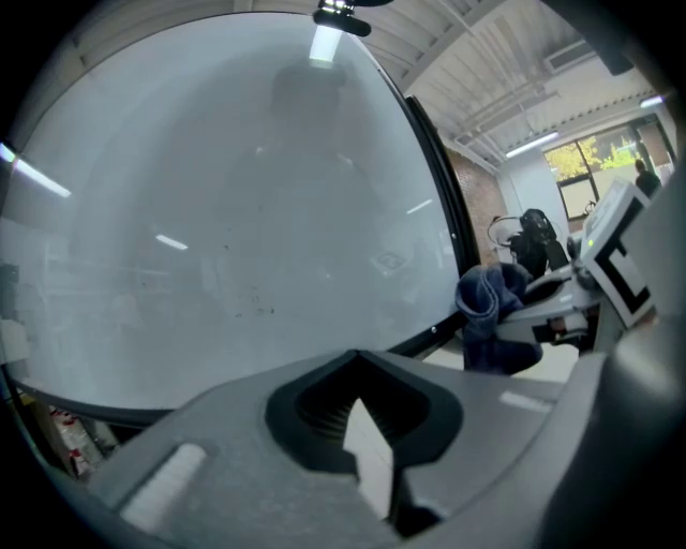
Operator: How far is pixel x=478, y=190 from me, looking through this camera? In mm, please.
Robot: 1839
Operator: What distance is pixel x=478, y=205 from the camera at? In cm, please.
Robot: 177.1
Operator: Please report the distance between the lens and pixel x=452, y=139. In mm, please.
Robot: 1628
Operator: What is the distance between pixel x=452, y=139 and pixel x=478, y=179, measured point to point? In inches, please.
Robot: 28.9
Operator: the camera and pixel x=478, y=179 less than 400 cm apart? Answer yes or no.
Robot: yes
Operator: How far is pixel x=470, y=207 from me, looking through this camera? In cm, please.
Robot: 169.5
